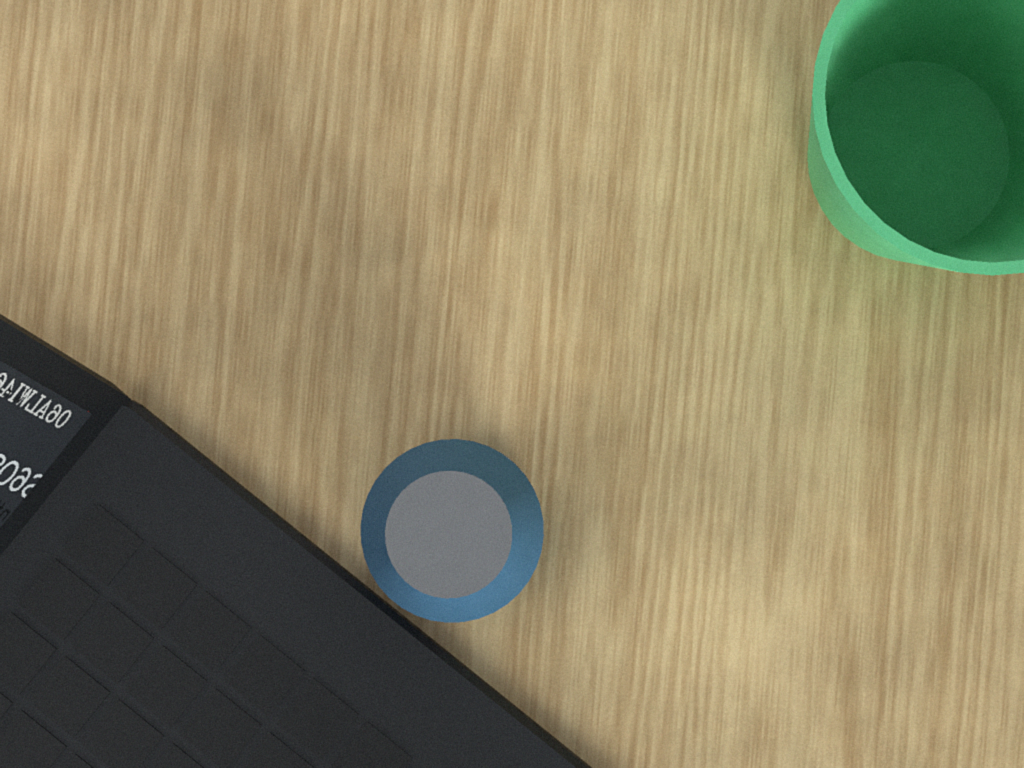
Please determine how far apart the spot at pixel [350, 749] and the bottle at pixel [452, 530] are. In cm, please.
Roughly 11.5 cm
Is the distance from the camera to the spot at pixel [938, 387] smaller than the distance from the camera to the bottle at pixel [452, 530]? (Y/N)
N
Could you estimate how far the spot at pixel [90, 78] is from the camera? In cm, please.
Roughly 65.5 cm
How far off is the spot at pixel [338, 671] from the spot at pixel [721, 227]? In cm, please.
Roughly 16.4 cm
